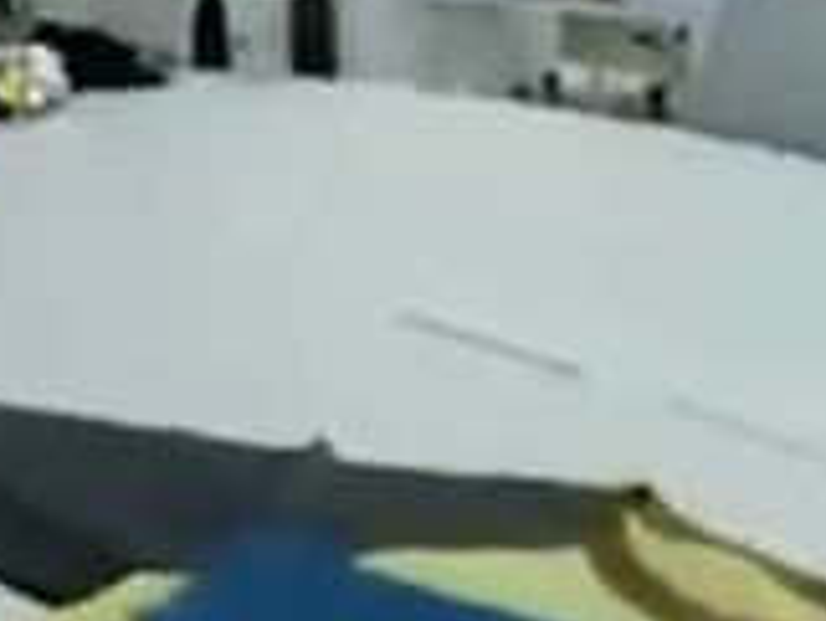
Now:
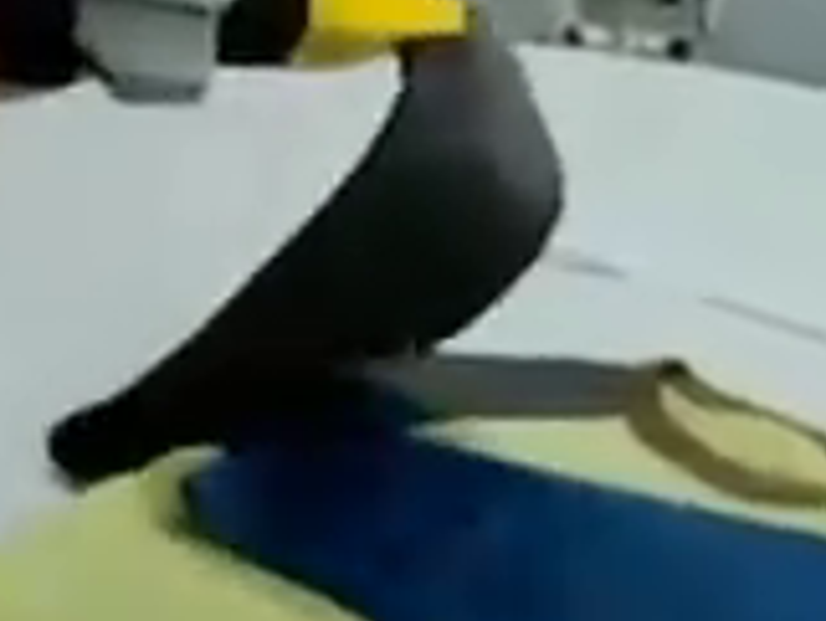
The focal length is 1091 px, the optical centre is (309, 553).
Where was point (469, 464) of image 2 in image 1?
[425, 602]
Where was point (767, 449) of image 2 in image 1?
[730, 588]
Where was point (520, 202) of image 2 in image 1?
moved
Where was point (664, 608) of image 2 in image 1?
out of view
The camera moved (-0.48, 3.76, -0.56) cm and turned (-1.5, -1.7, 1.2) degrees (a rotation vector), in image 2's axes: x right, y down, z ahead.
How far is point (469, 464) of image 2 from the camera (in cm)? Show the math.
Same point in image 1: (425, 602)
Lens distortion: small
With the camera's turn undone = (425, 602) rotated by (1.5, 1.7, -1.2) degrees = (458, 571)
Parallax in y = 571 − 464 = 107 px
Pixels from centre = 571 − 553 = 18 px
Depth = (focal length × move down − pixels from centre × move ahead) ÷ parallax = (1091 × 3.76 − 18 × (-0.56)) ÷ 107 = (4102.16 − (-10.08)) ÷ 107 = 4112.24 ÷ 107 = 38.4 cm
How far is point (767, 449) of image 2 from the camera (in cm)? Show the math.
Same point in image 1: (730, 588)
Lens distortion: too large to triangulate
Depth by eye ≈ 38.4 cm
